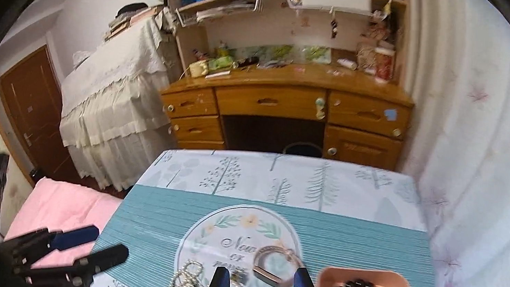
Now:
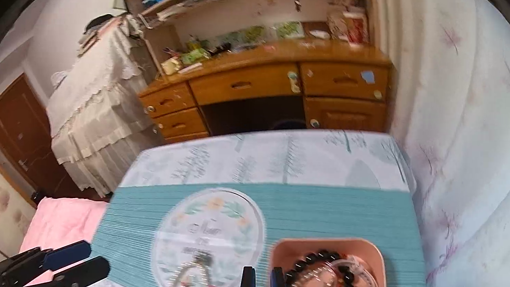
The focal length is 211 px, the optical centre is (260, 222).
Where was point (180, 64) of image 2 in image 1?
[206, 69]
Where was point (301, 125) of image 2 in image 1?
[317, 150]
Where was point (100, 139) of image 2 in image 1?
[112, 129]
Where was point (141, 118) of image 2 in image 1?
[157, 116]
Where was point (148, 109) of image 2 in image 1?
[168, 108]
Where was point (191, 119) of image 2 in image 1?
[209, 126]
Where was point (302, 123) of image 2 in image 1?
[317, 148]
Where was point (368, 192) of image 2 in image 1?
[393, 229]
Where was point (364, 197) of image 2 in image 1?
[390, 234]
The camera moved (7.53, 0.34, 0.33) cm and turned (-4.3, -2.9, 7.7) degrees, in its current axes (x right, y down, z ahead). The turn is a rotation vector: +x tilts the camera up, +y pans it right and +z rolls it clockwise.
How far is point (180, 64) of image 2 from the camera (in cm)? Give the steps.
In image 1: (206, 69)
Lens distortion: too large to triangulate
Depth by eye ~ 81.6 cm
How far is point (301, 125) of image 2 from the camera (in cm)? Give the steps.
In image 1: (317, 150)
Lens distortion: too large to triangulate
Depth by eye ~ 85.4 cm
